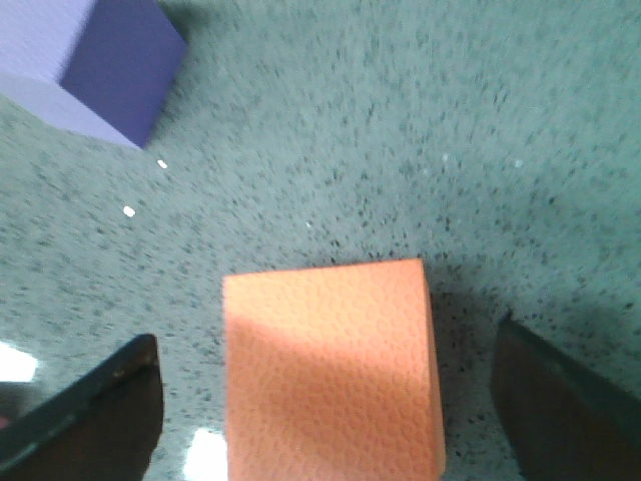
Looking at this image, is the purple block at [87, 64] to the left of the gripper? True or false?
true
If the robot picked up the orange block at [335, 393], which horizontal direction would it need to carry it to reach the purple block at [87, 64]?
left
To place the purple block at [87, 64] at the orange block at [335, 393], would a person move it down or up in the picture?
down
Tell me: is the orange block at [335, 393] closer to or farther from the camera than the purple block at [87, 64]?
closer
